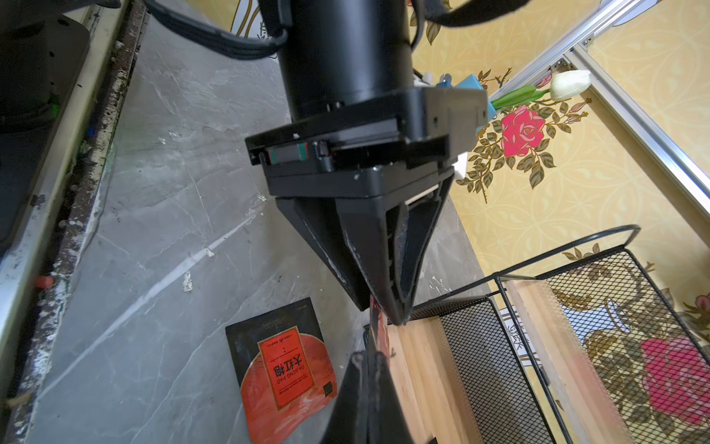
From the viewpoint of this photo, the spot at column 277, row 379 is twenty centimetres away.
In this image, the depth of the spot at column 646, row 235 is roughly forty-nine centimetres.
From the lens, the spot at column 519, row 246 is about sixty-three centimetres away.
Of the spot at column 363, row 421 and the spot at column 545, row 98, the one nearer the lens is the spot at column 363, row 421.
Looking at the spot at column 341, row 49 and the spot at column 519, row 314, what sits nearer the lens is the spot at column 341, row 49.
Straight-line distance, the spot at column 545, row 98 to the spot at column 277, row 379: eighty centimetres.
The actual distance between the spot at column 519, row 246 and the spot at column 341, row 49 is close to sixty-eight centimetres.
